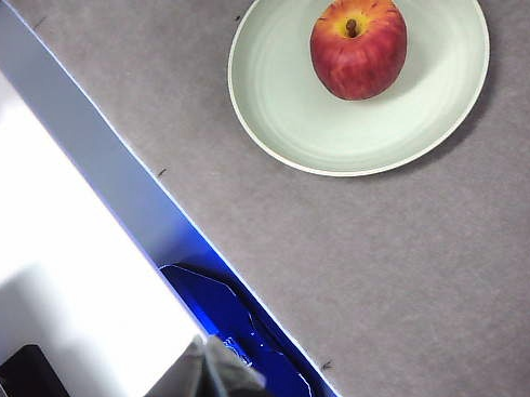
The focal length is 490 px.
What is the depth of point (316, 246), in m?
0.398
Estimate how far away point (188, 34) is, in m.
0.462
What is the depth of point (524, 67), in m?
0.381
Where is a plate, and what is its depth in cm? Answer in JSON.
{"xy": [316, 132], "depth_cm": 41.2}
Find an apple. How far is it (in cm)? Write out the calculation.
Pixel: (359, 40)
Opposite edges: (310, 50), (406, 50)
Apparent size = 406 − 310 = 96 px
Real size ≈ 6.7 cm
Depth = focal length × real size / apparent size = 490 × 6.7 / 96 = 34.2 cm
